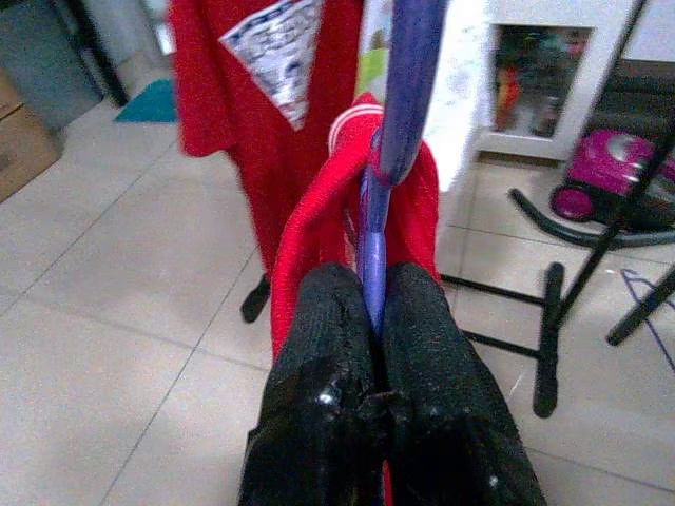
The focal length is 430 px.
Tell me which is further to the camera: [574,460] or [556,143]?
[556,143]

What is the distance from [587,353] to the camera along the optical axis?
888 millimetres

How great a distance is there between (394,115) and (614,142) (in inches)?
46.40

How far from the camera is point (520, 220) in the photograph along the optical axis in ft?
3.679

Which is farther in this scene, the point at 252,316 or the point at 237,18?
the point at 252,316

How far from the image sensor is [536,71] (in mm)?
1064

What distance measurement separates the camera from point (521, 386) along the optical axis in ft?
2.803

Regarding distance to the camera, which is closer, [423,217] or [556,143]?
[423,217]

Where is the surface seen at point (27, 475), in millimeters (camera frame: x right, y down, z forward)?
(-597, 437, 819)

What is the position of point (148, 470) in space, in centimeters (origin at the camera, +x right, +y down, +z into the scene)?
(-36.2, 42.3, 80.8)

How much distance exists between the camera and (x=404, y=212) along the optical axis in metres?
0.116

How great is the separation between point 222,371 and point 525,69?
3.375ft

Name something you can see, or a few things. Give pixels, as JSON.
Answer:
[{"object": "purple hanger", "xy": [398, 101]}]

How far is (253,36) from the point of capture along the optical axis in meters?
0.470

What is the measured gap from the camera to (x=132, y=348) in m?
0.951

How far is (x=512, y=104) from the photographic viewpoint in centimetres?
114.7

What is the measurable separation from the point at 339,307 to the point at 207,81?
47.7cm

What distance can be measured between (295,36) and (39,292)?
0.966 m
